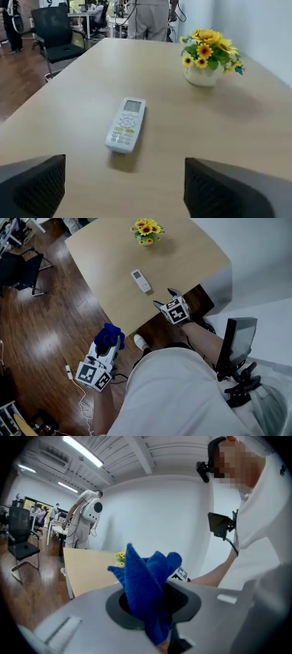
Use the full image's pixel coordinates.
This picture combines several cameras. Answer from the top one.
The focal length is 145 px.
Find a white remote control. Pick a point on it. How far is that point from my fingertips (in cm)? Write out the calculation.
Where the fingertips would meet: at (117, 157), depth ≈ 10.7 cm
White remote control: at (125, 123), depth ≈ 25.9 cm
Forward = object depth − fingertip depth = 25.9 − 10.7 = 15.2 cm
Right of the fingertips ≈ 0.5 cm
Down from the fingertips ≈ 1.1 cm
Distance = √(forward² + right² + down²) = √(15.2² + 0.5² + 1.1²) = 15.2 cm
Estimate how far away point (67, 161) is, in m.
0.207
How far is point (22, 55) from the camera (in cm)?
274.4
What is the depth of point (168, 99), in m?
0.359
